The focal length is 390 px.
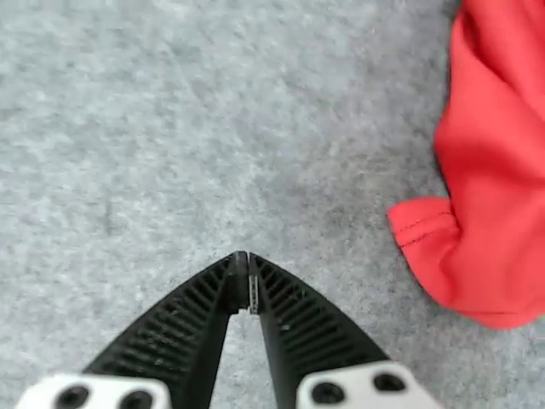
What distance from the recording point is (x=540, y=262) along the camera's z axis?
17.0cm

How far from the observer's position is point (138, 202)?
165 mm

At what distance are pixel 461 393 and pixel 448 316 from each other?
0.127 feet

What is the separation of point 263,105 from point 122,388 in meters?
0.124

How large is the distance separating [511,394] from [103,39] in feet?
0.810

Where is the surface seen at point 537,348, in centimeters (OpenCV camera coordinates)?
(13.4, 7.2, 18.7)

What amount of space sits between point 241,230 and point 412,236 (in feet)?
0.250

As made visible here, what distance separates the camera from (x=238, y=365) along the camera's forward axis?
173mm

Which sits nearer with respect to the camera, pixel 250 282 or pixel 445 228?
pixel 250 282

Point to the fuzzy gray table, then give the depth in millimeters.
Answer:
(128,128), 162 millimeters

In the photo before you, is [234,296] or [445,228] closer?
[234,296]

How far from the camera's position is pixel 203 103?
16.4 centimetres

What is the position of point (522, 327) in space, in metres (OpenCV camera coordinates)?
(0.124, 0.061, 0.185)

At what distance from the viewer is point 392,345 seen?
17.9 centimetres

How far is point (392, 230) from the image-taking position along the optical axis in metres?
0.174

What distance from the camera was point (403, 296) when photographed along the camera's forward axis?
0.583 feet

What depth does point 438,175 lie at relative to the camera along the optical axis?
17.5 centimetres

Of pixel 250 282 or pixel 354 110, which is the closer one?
pixel 250 282
